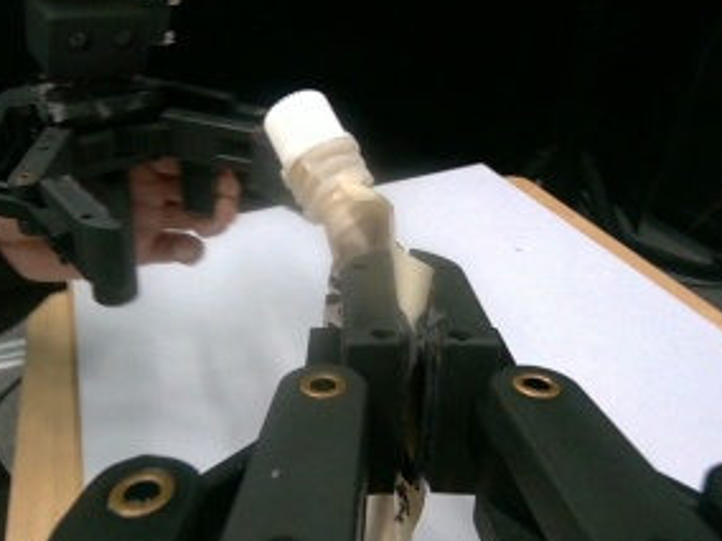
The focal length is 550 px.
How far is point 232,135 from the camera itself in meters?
0.231

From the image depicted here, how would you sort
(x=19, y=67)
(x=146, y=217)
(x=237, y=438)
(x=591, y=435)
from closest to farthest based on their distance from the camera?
(x=591, y=435)
(x=146, y=217)
(x=237, y=438)
(x=19, y=67)

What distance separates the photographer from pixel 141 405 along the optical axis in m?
0.398

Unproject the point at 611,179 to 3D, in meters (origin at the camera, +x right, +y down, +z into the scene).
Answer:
(0.687, -0.252, 1.541)

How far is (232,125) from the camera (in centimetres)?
23.4

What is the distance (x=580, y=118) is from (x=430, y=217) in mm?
1073

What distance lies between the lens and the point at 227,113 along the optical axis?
0.252m

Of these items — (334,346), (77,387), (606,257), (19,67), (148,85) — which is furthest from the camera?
(19,67)

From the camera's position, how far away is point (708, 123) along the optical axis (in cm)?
141.6

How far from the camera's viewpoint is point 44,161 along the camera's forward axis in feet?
0.638

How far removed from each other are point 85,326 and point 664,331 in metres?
0.491

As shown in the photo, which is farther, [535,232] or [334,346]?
[535,232]

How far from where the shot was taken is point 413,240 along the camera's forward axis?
581 millimetres

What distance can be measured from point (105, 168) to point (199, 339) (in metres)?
0.246

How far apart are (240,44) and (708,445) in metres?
0.990

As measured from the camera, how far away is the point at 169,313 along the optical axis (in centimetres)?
48.2

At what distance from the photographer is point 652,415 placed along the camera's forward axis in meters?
0.397

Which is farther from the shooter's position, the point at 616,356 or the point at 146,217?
the point at 616,356

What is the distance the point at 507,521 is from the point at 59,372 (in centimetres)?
45.5

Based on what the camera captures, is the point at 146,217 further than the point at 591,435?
Yes

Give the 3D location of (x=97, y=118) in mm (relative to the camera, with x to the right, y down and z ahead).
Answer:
(-110, -64, 226)

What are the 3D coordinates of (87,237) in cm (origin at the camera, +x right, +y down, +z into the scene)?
(-8.2, -1.0, 16.3)

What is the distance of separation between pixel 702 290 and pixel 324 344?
1733mm
